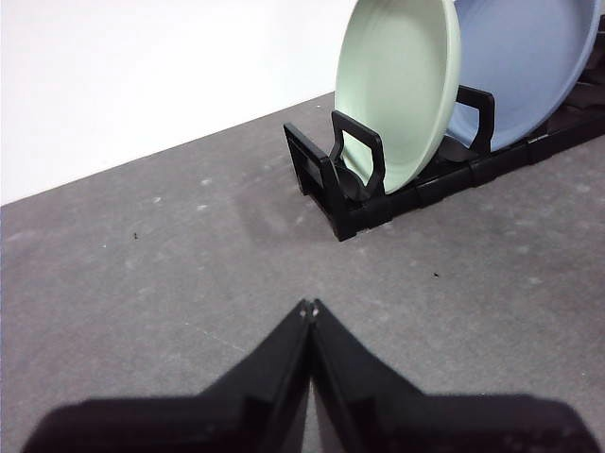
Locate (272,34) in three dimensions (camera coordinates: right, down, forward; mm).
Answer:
(-59, -310, 691)

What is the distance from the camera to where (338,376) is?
8.5 cm

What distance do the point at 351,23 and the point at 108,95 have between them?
0.405 m

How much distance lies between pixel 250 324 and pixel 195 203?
23.6cm

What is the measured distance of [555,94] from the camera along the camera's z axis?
0.356 metres

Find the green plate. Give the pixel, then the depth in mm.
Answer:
(401, 90), 390 mm

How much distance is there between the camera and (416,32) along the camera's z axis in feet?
1.202

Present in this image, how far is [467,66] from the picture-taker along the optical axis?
448 mm

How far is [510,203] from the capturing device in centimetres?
36.0

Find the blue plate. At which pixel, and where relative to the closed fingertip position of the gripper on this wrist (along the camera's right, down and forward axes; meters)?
(514, 65), offset (0.193, -0.180, 0.274)

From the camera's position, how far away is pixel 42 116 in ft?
2.050

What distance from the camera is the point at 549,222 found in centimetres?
32.7

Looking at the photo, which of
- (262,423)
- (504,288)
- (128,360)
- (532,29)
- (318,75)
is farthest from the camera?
(318,75)

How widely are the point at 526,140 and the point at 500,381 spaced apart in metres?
0.257

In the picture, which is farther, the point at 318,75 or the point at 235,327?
the point at 318,75

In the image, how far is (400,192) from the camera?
37.9cm

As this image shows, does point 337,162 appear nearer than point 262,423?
No

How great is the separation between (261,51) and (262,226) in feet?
1.297

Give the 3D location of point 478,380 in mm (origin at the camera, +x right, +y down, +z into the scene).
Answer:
(91, 83, 232)
